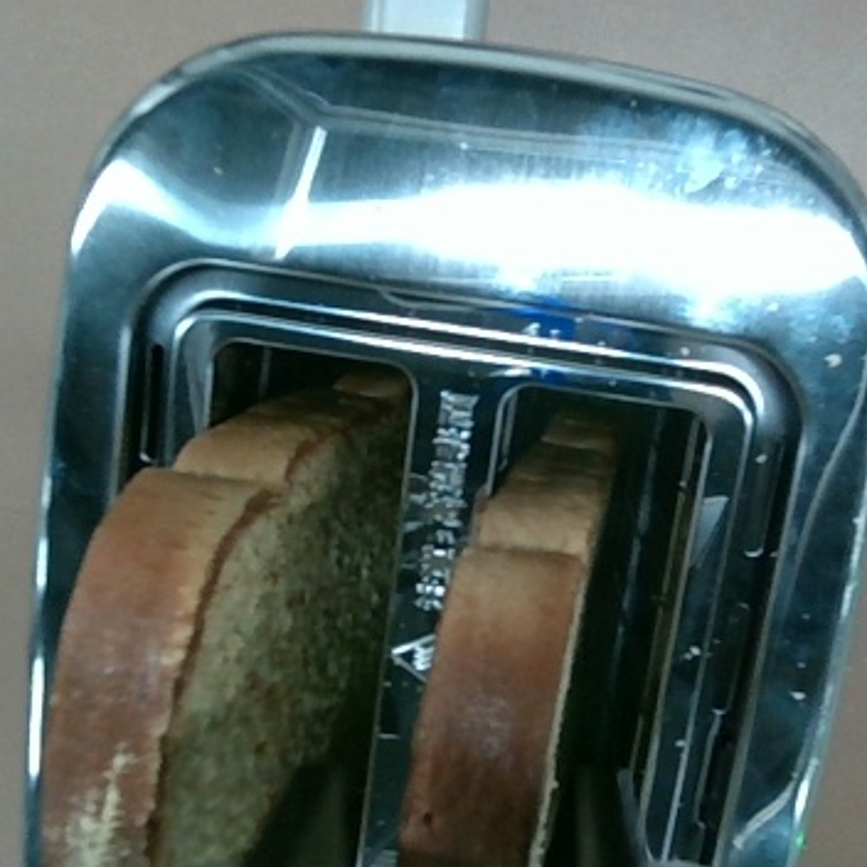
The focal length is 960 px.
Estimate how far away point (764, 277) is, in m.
0.159
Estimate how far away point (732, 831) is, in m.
0.179
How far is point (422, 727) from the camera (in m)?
0.136
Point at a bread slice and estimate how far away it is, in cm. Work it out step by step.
Position in the image: (479, 791)
Opposite edges: (419, 715), (555, 740)
Size in the image = √((555 - 419)² + (740 - 715)²) = 138 px
True size ≈ 2.0 cm
Distance = focal length · true size / size in the image = 960 · 2.0 / 138 = 13.9 cm
